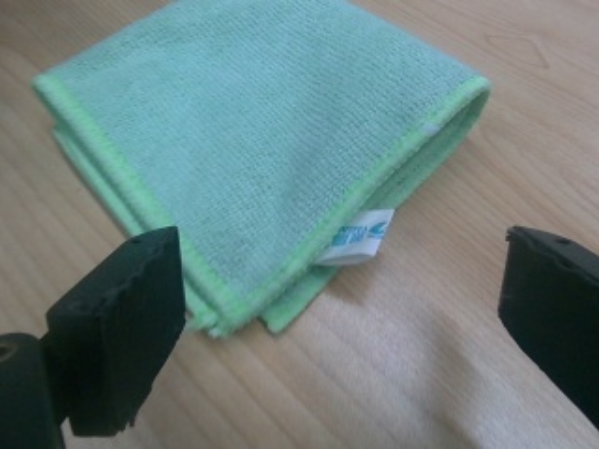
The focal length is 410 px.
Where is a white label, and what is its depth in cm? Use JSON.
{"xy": [362, 234], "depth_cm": 12.4}
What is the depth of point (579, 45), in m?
0.185
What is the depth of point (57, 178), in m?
0.161
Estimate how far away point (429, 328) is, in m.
0.126
